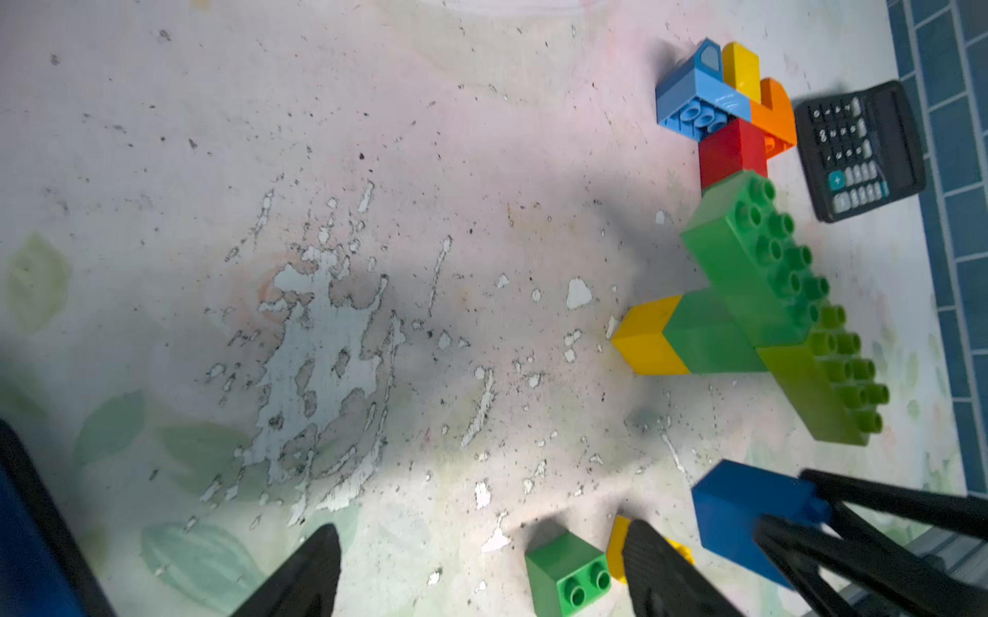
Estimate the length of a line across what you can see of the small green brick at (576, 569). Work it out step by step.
Physical size ≈ 4.2 cm
Edges: (532, 593), (604, 555)
Size in the image = √((604 - 532)² + (593 - 555)²) = 81 px
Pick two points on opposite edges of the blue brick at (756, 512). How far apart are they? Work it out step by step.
Physical size ≈ 4.4 cm
Edges: (733, 561), (775, 473)
Size in the image = √((775 - 733)² + (561 - 473)²) = 98 px
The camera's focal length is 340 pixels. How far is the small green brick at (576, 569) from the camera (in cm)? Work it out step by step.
Distance from the camera = focal length × physical size / size in the image = 340 × 4.2 / 81 = 17.6 cm
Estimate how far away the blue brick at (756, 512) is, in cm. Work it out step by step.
Distance from the camera = focal length × physical size / size in the image = 340 × 4.4 / 98 = 15.3 cm
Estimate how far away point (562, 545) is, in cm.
18.5
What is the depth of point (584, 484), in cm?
20.5
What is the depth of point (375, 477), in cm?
15.9
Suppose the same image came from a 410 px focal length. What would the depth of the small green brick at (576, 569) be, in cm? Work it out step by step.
Distance from the camera = focal length × physical size / size in the image = 410 × 4.2 / 81 = 21.3 cm
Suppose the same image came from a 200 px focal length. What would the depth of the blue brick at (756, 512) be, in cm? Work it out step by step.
Distance from the camera = focal length × physical size / size in the image = 200 × 4.4 / 98 = 9.0 cm
